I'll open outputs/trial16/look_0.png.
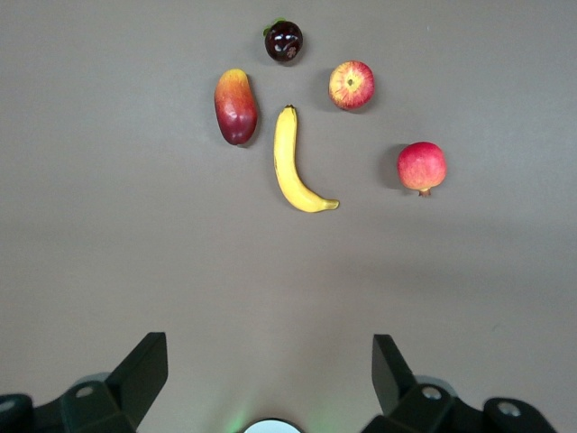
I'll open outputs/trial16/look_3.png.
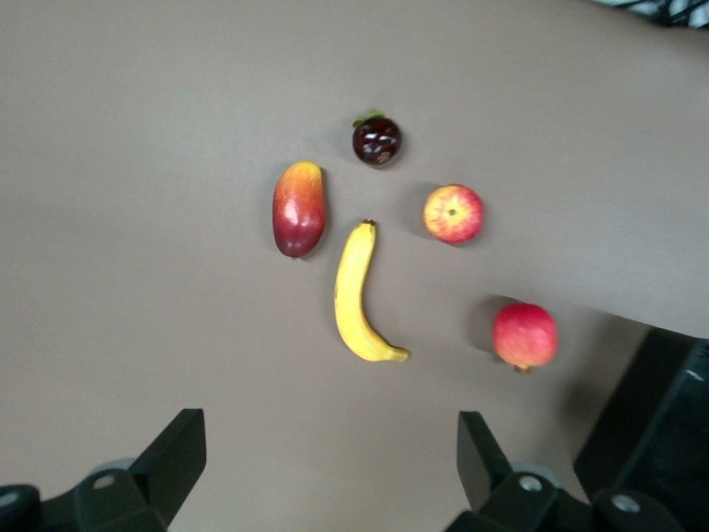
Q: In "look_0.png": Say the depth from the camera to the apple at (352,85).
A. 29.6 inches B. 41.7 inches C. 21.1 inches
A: C.
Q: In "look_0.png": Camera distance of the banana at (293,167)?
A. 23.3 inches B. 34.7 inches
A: A.
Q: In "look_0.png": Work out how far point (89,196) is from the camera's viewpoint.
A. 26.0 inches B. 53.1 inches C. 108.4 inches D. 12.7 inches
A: A.
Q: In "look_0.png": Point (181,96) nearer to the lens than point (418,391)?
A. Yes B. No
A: B.
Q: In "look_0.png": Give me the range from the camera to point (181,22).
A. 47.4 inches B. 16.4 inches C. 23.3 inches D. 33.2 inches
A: C.
